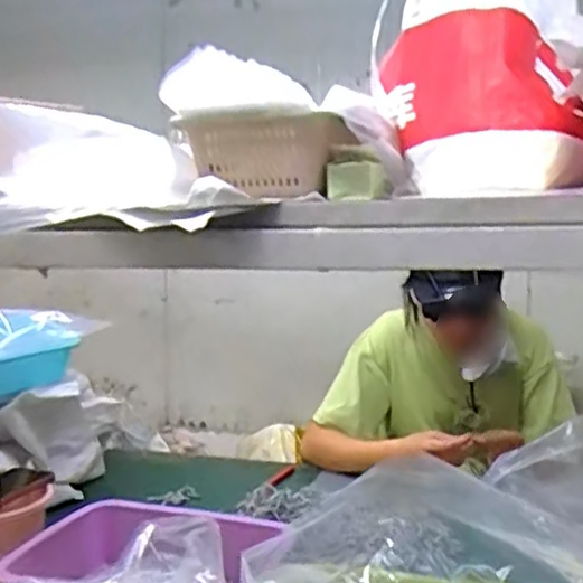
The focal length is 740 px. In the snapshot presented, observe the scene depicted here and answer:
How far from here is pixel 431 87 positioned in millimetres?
656

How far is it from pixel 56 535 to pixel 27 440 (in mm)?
312

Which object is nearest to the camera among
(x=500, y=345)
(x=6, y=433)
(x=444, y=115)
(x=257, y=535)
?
(x=444, y=115)

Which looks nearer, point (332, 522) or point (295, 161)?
point (295, 161)

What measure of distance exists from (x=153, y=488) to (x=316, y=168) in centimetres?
81.9

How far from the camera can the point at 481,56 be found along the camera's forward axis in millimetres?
633

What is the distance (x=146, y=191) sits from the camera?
0.791m

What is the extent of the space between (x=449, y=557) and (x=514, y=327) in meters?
0.468

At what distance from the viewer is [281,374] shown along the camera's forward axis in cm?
227.3

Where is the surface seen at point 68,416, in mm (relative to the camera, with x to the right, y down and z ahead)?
(-367, 206, 1223)

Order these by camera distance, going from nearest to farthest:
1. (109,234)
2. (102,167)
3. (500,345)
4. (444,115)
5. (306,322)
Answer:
(109,234)
(444,115)
(102,167)
(500,345)
(306,322)

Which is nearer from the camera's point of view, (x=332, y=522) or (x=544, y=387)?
(x=332, y=522)

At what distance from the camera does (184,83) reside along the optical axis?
24.52 inches

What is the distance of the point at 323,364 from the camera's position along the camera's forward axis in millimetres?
2197

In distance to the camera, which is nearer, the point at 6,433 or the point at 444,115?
the point at 444,115

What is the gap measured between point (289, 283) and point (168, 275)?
34.8 centimetres

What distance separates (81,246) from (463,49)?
1.211 feet

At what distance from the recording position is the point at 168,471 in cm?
129.8

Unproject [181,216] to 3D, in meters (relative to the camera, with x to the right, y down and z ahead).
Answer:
(-0.077, -0.053, 0.519)

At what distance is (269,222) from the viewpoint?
1.813 feet

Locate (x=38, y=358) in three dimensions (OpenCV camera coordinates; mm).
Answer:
(-403, 107, 1182)

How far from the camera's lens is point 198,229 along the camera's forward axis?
1.739 feet

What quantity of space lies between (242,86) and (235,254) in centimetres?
25.8
